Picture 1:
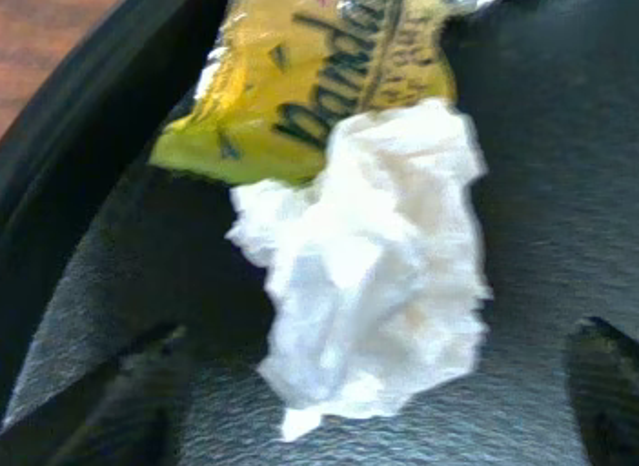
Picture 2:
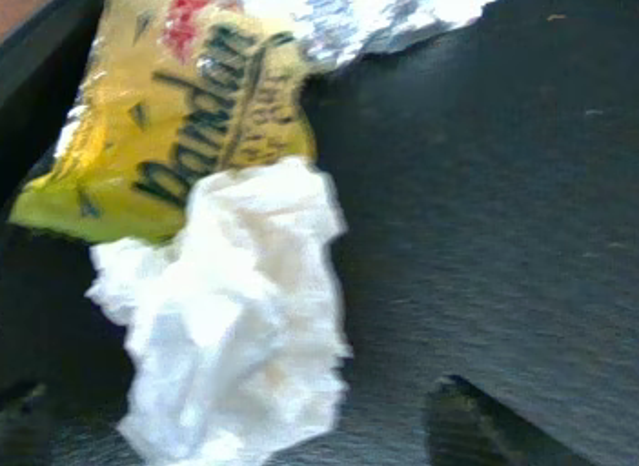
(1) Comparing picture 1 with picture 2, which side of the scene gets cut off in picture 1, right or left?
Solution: Right
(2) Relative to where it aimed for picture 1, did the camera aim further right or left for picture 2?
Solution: Right
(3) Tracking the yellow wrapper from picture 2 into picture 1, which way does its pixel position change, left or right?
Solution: Right
